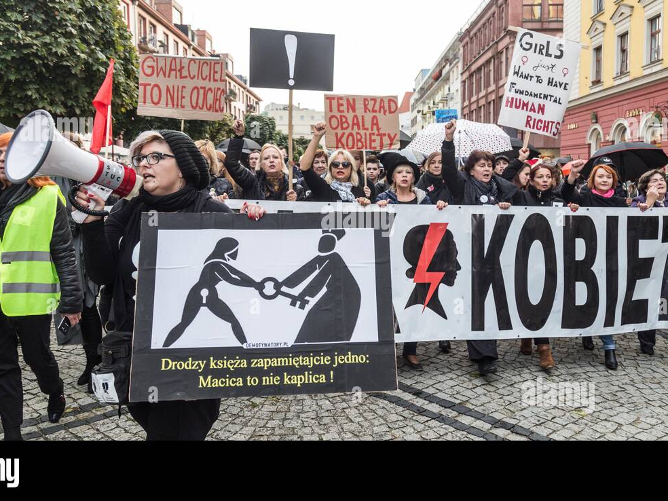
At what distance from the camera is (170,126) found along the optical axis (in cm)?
2461

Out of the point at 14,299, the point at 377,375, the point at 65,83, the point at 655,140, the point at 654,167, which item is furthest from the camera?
the point at 655,140

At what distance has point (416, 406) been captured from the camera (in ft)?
13.5

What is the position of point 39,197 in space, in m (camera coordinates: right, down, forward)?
(-1.67, -0.30, 3.48)

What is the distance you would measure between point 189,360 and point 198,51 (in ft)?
223

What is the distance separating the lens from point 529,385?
458 centimetres

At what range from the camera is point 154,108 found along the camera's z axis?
22.0ft

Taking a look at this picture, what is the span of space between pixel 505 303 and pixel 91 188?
3568 millimetres

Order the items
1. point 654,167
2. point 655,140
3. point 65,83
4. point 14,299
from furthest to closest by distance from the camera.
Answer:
point 655,140
point 65,83
point 654,167
point 14,299

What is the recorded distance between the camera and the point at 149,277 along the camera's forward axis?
7.98 ft

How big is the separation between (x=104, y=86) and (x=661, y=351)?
5407 mm

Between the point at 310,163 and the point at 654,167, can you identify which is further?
the point at 654,167

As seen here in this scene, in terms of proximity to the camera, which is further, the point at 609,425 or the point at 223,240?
the point at 609,425

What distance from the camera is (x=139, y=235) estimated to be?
2.55 m

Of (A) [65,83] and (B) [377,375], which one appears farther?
(A) [65,83]

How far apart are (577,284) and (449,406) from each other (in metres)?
1.74

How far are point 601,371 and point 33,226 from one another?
4.32m

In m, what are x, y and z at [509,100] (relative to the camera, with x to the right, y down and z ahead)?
(1.82, -1.55, 6.13)

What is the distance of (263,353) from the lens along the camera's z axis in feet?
8.07

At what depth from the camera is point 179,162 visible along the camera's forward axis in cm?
249

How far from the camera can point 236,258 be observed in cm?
254

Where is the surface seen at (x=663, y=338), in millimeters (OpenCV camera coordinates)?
(3336, 890, 5933)

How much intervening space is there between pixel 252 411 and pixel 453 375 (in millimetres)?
1736
